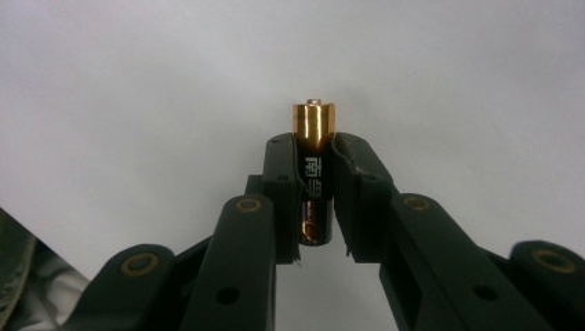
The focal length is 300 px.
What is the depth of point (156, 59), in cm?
12.5
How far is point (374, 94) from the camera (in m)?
0.118
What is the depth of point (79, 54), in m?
0.129
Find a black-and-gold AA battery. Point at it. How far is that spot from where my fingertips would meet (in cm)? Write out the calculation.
Where the fingertips would meet: at (315, 182), depth ~ 11.2 cm
Black-and-gold AA battery: at (313, 113), depth ~ 8.4 cm
Forward = object depth - fingertip depth = 8.4 - 11.2 = -2.8 cm
Right of the fingertips ~ -0.3 cm
Down from the fingertips ~ -2.1 cm
Distance = sqrt(forward**2 + right**2 + down**2) = sqrt((-2.8)**2 + (-0.3)**2 + (-2.1)**2) = 3.5 cm
